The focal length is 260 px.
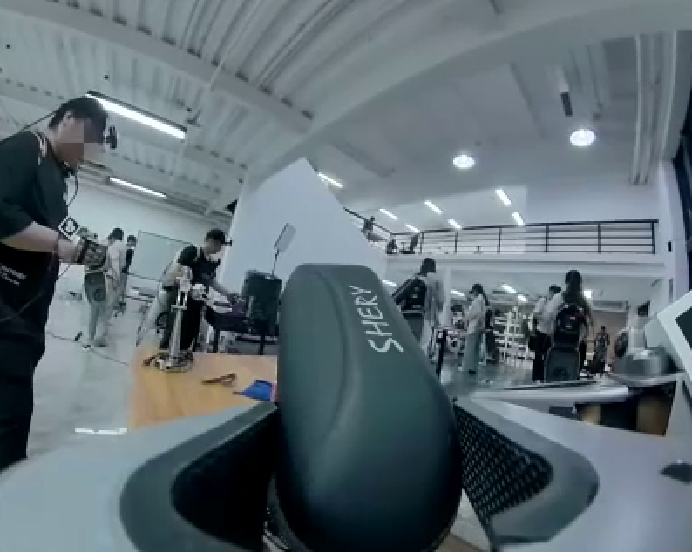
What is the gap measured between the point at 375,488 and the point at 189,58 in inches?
112.76

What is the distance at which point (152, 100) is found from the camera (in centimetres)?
237.6

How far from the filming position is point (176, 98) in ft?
7.812

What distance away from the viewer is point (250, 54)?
1780mm

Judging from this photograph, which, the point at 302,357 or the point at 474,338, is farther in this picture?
the point at 474,338

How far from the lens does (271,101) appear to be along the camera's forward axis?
7.413 feet

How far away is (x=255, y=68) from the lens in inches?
76.17

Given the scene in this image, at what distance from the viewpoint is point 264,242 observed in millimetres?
4118

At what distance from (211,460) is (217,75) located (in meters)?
2.736

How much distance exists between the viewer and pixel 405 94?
1.744 m

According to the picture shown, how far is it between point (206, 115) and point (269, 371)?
10.299ft

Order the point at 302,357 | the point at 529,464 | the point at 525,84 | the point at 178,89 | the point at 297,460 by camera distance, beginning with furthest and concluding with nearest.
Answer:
the point at 525,84 → the point at 178,89 → the point at 302,357 → the point at 297,460 → the point at 529,464

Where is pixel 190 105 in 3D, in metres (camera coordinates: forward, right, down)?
(2.506, -1.806, -1.954)

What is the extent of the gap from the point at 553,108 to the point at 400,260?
488.3cm

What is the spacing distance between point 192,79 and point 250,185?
2.094m

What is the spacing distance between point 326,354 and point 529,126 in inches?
219.70

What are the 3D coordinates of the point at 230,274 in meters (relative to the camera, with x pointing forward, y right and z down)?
(3.715, -1.682, -0.025)

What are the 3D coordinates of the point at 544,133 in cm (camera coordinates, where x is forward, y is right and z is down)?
(384.1, 370.8, -272.5)

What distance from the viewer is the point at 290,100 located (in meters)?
2.335

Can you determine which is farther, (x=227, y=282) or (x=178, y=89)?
(x=227, y=282)

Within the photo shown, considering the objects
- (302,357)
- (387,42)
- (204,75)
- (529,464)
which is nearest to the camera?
(529,464)

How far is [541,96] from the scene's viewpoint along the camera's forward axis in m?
3.083
